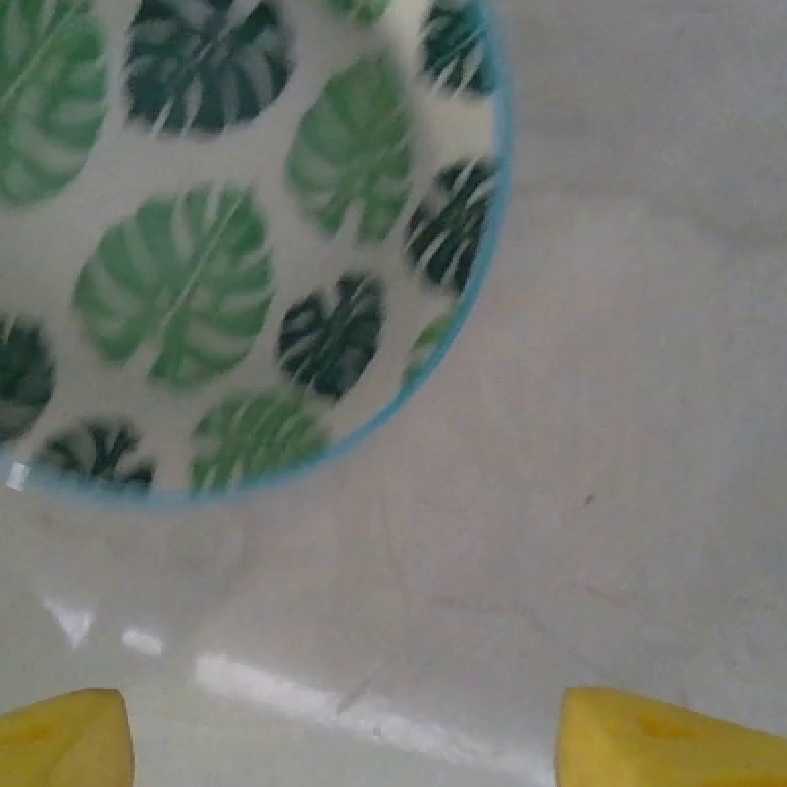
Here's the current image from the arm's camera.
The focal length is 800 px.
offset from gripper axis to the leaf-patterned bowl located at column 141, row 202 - left by 4.4 centimetres, up by 4.0 centimetres
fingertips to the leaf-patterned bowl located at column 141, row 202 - 12.8 centimetres
